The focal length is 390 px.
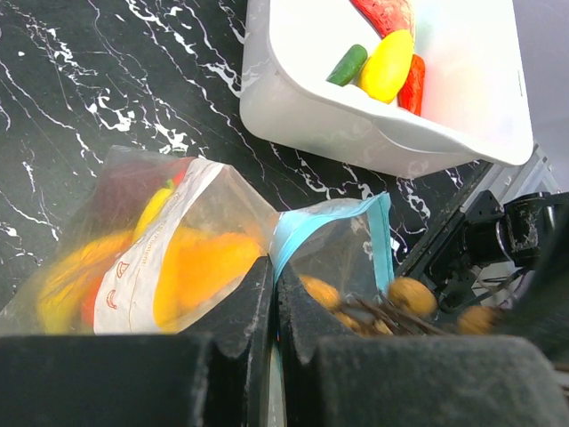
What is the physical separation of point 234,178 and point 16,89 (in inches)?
9.90

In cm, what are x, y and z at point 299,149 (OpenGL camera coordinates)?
(1.6, 7.2, -43.2)

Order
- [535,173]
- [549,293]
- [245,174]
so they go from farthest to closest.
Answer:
1. [535,173]
2. [245,174]
3. [549,293]

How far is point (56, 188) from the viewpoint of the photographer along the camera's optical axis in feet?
1.060

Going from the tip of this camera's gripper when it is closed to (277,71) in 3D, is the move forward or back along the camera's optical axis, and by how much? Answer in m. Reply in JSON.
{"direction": "forward", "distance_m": 0.157}

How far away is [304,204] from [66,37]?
0.288 meters

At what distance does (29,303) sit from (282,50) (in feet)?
0.903

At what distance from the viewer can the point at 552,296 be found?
0.122 meters

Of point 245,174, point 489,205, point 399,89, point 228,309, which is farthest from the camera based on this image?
point 489,205

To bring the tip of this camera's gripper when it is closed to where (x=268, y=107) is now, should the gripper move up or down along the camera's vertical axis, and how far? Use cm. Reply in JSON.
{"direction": "up", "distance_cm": 11.8}

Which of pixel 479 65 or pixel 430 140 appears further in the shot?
pixel 479 65

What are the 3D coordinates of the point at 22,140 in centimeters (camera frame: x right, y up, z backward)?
(-22.2, 6.1, -32.0)

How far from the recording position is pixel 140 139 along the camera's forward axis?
0.367 m

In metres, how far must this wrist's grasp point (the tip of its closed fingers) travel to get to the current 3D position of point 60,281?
0.235

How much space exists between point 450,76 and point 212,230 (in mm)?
450

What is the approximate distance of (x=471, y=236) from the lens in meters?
0.522

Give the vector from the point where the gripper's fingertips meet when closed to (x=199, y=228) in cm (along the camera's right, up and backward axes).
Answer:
(-4.0, 1.3, -4.8)

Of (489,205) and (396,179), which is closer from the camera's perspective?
(396,179)

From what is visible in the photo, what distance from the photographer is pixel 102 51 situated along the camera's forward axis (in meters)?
0.371

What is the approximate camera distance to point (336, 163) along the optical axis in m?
0.474

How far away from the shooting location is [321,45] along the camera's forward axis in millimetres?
504

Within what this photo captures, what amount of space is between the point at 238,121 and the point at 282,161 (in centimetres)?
6.5

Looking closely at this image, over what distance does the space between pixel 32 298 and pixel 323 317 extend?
297 mm

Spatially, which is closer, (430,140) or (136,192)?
(136,192)

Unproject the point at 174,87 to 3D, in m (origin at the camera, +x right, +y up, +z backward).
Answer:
(-0.114, 0.130, -0.397)

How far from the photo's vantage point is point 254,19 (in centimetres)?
40.8

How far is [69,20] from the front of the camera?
0.362 meters
